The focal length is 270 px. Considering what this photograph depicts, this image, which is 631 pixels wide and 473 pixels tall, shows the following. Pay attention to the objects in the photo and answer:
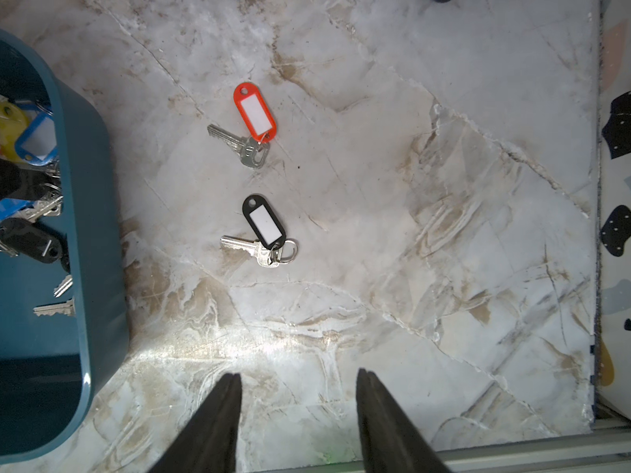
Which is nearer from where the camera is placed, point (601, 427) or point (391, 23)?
point (391, 23)

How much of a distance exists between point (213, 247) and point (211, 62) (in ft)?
0.467

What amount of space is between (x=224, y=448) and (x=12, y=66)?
257mm

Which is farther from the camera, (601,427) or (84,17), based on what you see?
(601,427)

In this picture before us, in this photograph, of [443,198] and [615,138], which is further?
[615,138]

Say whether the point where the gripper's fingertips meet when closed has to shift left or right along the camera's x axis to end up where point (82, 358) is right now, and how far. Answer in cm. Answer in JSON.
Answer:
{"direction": "left", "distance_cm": 13.7}

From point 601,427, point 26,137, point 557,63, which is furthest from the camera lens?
point 601,427

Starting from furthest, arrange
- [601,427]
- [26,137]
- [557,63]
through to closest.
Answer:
[601,427] > [557,63] > [26,137]

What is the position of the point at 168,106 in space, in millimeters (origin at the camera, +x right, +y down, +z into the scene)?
(-121, -100, 212)

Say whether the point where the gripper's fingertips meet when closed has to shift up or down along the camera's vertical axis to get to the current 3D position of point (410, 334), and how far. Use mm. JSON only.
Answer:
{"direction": "down", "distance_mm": 33}

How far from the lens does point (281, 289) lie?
23.2cm

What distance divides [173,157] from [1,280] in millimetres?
170

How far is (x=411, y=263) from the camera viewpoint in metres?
0.244

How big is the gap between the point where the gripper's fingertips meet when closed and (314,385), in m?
0.164

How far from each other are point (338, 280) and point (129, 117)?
0.216 meters

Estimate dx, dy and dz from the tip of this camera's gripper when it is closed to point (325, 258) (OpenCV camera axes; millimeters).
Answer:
(13, -32, 140)

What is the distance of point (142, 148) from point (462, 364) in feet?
1.096

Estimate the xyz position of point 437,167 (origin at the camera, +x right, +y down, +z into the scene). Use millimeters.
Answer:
(107, -57, 241)

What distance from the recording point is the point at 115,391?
222 millimetres

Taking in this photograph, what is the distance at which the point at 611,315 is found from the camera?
1.017 feet

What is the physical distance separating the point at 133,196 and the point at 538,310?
0.375m

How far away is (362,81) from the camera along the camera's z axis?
229 millimetres

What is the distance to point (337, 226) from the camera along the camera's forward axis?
23.4 cm

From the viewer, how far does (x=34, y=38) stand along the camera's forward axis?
19.8 cm

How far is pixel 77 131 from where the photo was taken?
0.519 ft

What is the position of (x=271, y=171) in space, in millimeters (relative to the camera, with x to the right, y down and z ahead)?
(-38, -52, 225)

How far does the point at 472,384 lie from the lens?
0.258m
